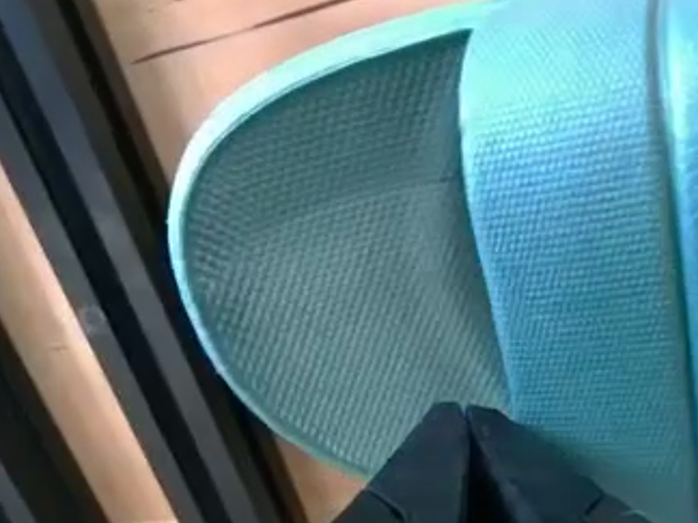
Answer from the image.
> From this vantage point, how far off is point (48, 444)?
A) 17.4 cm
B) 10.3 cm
A) 17.4 cm
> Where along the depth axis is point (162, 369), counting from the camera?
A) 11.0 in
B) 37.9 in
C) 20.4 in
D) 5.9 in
D) 5.9 in
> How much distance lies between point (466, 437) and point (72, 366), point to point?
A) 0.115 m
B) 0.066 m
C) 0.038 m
A) 0.115 m
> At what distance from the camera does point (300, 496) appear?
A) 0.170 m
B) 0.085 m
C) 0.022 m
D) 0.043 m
A) 0.170 m
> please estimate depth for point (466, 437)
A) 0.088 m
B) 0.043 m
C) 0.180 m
A) 0.088 m
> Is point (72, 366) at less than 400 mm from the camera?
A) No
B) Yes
B) Yes
